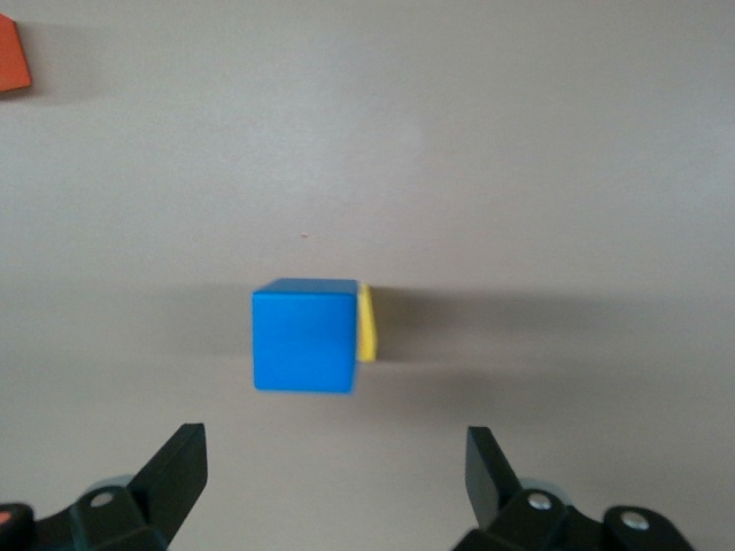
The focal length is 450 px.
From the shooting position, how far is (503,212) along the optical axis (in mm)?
344

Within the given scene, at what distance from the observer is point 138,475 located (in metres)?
0.12

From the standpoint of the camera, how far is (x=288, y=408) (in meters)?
0.37

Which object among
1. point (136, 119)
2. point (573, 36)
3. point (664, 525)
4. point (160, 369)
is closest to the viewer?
point (664, 525)

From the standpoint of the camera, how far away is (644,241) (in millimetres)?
342

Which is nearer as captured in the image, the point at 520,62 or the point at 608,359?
the point at 520,62

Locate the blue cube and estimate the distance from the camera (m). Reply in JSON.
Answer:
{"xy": [304, 335], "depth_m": 0.203}

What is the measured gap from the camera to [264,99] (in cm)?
34.1

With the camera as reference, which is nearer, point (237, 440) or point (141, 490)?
point (141, 490)

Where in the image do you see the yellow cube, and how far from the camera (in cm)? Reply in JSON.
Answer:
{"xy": [366, 324], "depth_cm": 32.1}

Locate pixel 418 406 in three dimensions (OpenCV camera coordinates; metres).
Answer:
(0.040, 0.107, 0.367)

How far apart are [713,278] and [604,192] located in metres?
0.11

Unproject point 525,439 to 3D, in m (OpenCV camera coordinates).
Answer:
(0.129, 0.134, 0.367)

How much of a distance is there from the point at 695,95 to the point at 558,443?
28.8cm

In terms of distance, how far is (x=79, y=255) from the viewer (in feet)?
1.19

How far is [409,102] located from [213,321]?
0.769ft

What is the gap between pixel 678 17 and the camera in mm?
320

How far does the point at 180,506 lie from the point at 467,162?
293 millimetres

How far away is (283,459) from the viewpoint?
379 millimetres
